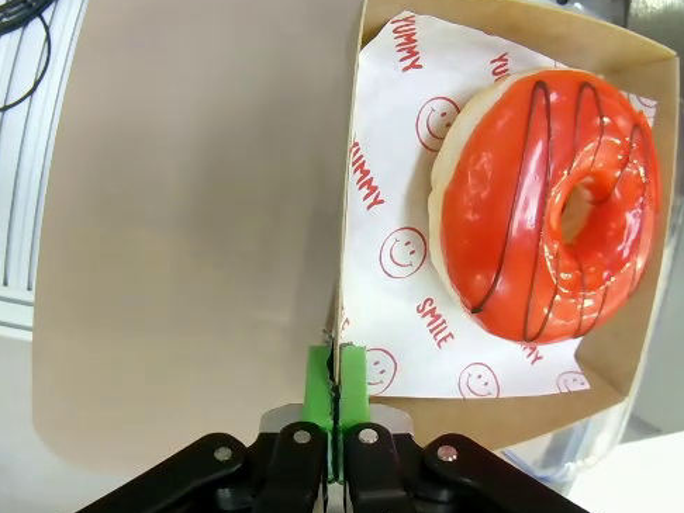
pixel (217, 318) depth estimate = 16.6 inches
lens-to-pixel (175, 398) distance = 16.8 inches
pixel (314, 68)/pixel (580, 442) closer to camera = pixel (580, 442)
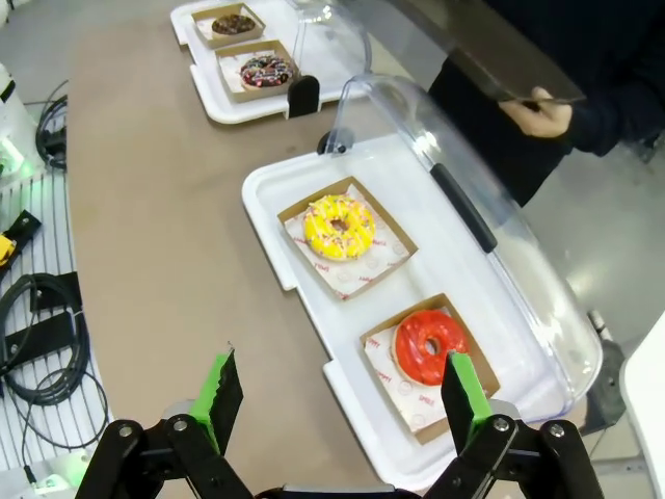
pixel (186, 103) depth estimate = 23.0 inches
lens-to-pixel (295, 237) distance = 18.9 inches
pixel (494, 453)/pixel (282, 252) closer to camera = pixel (494, 453)
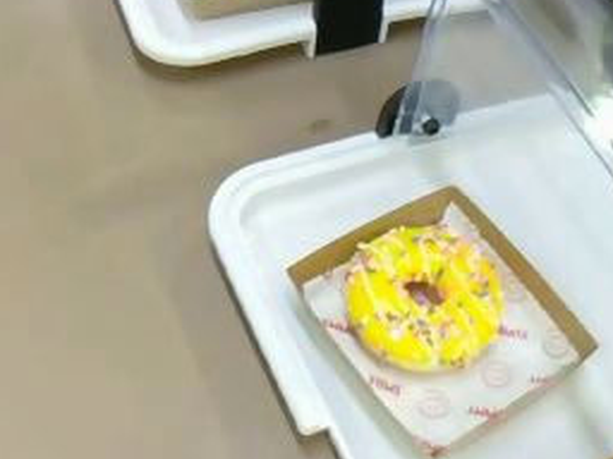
pixel (369, 154) depth estimate = 22.3 inches
lens-to-pixel (583, 369) distance = 19.8 inches
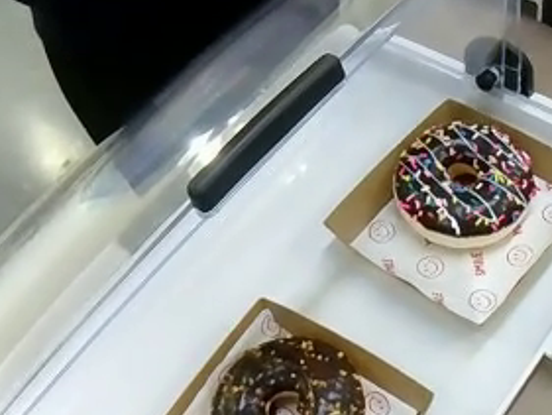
pixel (55, 142) depth estimate = 77.7 inches
lens-to-pixel (14, 22) distance = 93.9 inches
